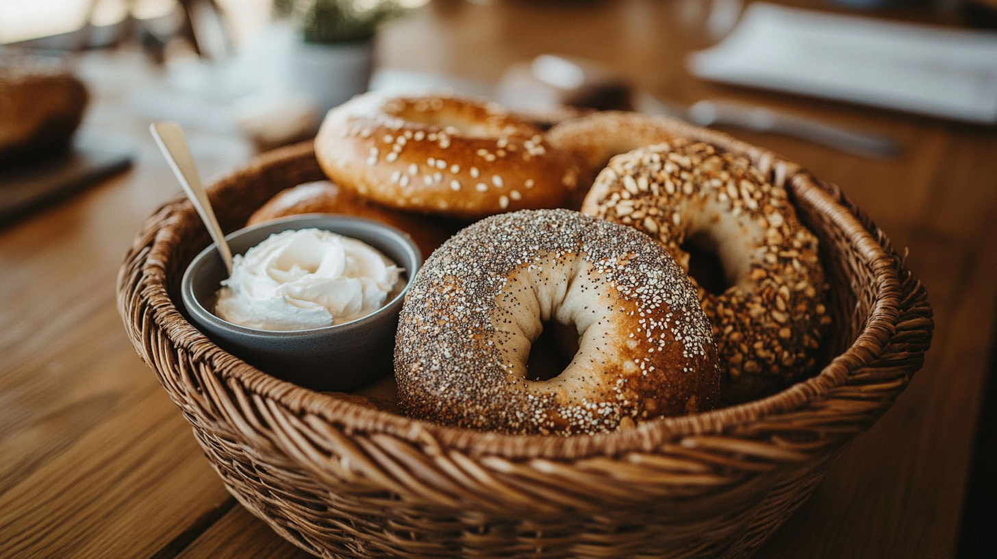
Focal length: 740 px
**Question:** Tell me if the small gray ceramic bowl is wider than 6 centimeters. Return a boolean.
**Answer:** true

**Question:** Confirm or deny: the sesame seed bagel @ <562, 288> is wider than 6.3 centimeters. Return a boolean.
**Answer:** true

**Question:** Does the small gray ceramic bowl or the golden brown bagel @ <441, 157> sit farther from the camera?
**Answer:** golden brown bagel

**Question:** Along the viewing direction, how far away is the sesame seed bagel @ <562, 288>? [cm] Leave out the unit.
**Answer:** 26.4

